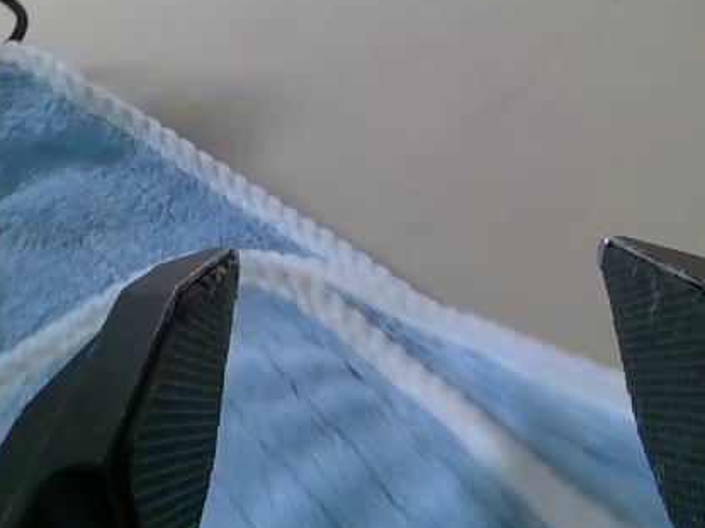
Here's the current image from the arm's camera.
Measured from the camera, the closer of the point at (581, 503) and the point at (461, 314) is the point at (581, 503).
Measured from the camera, the farther of the point at (379, 389) and the point at (204, 157) is the point at (204, 157).
Seen from the camera, the point at (101, 272) lies at a depth of 21.2 cm.
